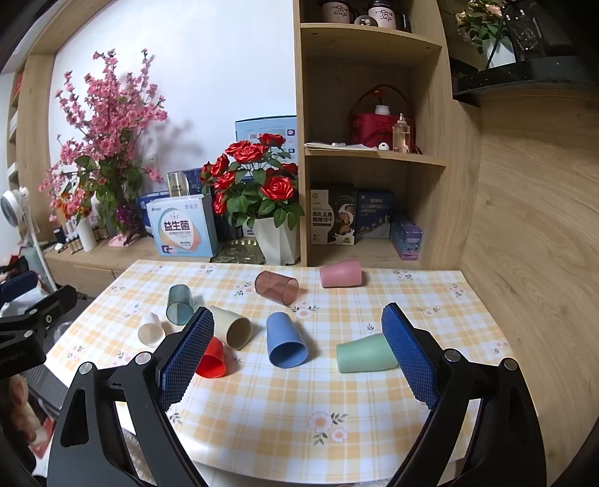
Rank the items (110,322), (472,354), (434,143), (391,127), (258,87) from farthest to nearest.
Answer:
(258,87), (391,127), (434,143), (110,322), (472,354)

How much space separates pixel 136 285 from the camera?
24.78 inches

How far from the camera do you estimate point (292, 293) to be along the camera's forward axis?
1.870 feet

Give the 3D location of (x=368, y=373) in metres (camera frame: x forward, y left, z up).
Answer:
(0.370, -0.135, -0.230)

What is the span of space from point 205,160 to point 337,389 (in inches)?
40.49

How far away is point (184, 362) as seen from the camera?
7.7 cm

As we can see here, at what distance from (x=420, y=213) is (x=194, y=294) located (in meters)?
0.787

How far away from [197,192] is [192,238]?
7.39 inches

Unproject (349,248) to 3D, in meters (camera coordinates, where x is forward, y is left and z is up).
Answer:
(0.868, -0.205, 0.003)

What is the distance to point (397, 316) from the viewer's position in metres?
0.095

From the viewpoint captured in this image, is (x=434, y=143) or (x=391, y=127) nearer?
(x=434, y=143)

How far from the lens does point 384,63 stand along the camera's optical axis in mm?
614

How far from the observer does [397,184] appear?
35.02 inches

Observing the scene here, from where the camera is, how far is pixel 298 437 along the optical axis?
266mm

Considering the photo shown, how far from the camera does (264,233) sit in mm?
698

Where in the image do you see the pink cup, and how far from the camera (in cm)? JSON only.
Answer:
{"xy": [340, 274], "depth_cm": 59.5}

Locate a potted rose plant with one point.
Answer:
(258, 187)

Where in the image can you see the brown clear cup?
[277, 286]

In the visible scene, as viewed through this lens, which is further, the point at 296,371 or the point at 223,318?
the point at 223,318

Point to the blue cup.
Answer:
[286,344]

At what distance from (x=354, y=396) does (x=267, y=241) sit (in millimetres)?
507

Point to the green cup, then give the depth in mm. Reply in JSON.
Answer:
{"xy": [365, 354], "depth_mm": 352}
